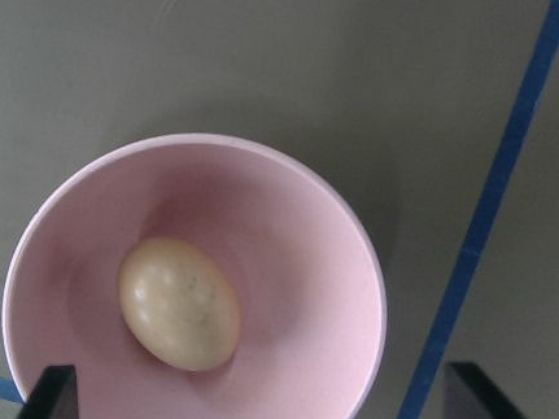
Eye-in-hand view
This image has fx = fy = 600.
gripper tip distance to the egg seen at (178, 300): 8.2 centimeters
